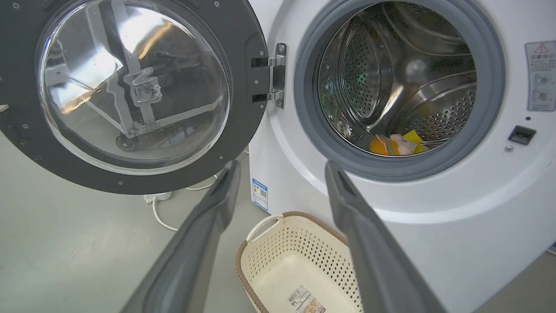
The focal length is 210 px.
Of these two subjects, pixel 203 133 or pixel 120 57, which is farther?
pixel 203 133

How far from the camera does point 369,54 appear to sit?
0.69 metres

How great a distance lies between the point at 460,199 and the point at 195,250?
1.386 ft

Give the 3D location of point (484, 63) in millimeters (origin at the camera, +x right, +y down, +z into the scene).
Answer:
(265, -116, 255)

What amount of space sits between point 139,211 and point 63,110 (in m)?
0.56

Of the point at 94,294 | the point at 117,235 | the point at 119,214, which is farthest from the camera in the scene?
the point at 119,214

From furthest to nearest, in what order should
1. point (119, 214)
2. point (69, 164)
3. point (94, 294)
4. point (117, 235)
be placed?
point (119, 214) > point (117, 235) > point (94, 294) > point (69, 164)

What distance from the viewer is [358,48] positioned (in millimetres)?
702

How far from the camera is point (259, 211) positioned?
2.484 ft

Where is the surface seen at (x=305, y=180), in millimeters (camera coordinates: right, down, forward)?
(73, 65, 537)

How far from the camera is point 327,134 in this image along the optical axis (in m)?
0.50

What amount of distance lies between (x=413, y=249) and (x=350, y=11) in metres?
0.45

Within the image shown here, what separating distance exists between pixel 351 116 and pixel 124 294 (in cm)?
86.5

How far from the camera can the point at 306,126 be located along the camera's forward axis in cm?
49.5

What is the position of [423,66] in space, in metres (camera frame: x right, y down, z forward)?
(0.425, -0.254, 0.599)

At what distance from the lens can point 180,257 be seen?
6.2 cm

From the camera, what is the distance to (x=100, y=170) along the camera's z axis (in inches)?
15.24

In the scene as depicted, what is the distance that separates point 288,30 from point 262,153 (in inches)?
12.41

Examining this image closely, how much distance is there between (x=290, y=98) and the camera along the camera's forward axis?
49.0cm

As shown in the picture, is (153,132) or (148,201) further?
(148,201)

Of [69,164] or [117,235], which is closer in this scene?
[69,164]

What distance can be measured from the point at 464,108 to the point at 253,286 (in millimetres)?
725

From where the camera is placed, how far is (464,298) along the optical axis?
37.1 cm
